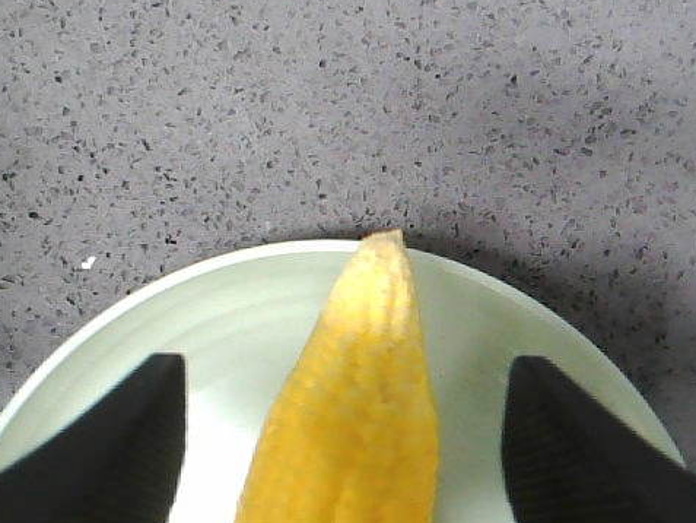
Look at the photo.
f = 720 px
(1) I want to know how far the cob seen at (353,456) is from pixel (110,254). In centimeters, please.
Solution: 10.8cm.
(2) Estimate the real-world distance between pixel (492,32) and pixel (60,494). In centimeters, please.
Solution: 19.2cm.
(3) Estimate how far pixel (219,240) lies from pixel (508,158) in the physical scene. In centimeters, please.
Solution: 9.0cm.
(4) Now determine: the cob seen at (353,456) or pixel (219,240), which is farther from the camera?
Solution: Pixel (219,240).
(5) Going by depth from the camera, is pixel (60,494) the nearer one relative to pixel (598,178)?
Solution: Yep.
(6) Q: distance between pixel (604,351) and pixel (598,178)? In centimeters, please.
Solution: 5.2cm.
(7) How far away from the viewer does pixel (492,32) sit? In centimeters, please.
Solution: 22.6cm.
